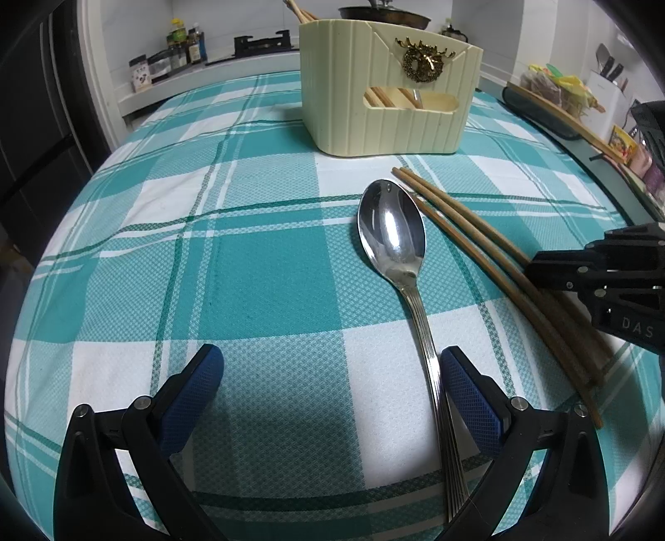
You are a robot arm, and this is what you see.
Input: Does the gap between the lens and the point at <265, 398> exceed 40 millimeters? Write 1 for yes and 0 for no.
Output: 1
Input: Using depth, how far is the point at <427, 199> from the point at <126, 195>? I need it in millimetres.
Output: 282
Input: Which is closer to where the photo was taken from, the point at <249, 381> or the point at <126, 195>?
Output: point at <249, 381>
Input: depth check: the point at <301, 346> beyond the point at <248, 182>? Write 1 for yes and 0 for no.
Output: 0
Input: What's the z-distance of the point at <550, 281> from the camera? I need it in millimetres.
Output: 114
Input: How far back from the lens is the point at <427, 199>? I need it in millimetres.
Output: 177
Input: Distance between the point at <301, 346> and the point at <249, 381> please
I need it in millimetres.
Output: 29
